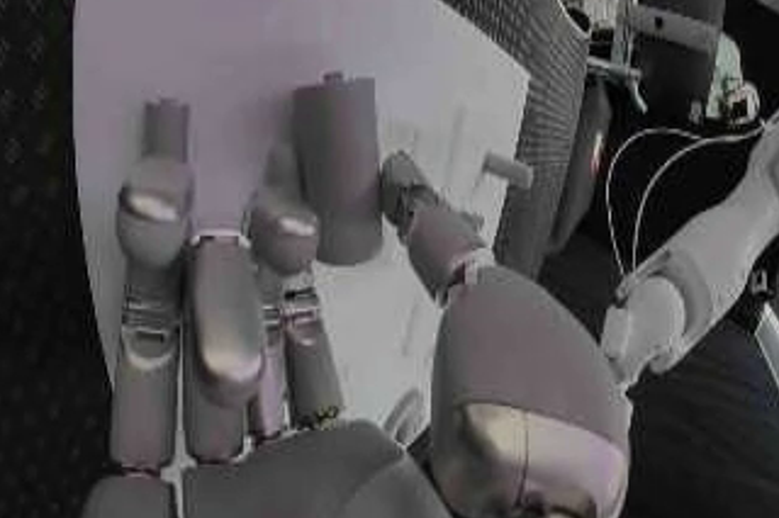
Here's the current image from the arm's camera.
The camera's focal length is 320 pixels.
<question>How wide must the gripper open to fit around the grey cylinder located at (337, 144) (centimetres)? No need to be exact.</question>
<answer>approximately 3 centimetres</answer>
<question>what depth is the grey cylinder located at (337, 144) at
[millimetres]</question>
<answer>approximately 124 millimetres</answer>
